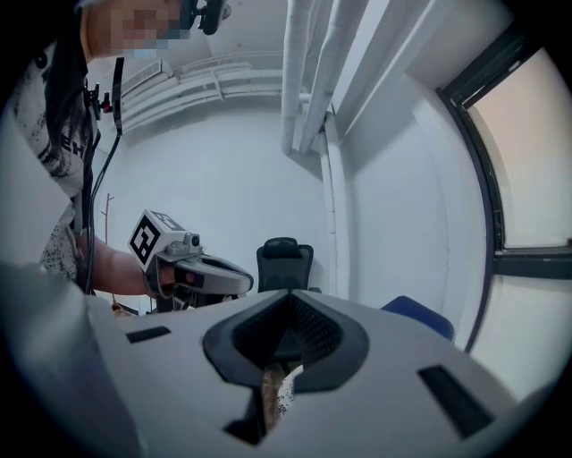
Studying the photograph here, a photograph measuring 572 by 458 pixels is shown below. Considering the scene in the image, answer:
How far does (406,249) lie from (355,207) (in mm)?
506

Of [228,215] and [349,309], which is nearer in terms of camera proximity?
[349,309]

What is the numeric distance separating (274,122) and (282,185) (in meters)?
0.743

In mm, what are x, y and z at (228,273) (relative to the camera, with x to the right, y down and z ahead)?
(-83, 63, 172)

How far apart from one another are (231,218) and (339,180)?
940 mm

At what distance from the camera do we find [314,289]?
753 millimetres

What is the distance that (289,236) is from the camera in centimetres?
119.4

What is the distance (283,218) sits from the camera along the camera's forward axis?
3.930 feet

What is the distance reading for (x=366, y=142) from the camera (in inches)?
26.41

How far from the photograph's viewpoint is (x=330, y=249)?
90.2 centimetres

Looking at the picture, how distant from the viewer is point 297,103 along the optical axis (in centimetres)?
66.0

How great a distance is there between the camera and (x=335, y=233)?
804mm

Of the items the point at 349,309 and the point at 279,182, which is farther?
the point at 279,182

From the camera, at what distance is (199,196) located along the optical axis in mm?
1147

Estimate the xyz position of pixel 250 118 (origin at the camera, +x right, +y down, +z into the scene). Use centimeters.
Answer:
(-41.7, -119.8, 121.6)

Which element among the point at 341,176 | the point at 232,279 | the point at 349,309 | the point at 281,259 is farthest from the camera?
the point at 281,259

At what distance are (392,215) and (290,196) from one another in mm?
843

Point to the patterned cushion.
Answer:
(285, 399)
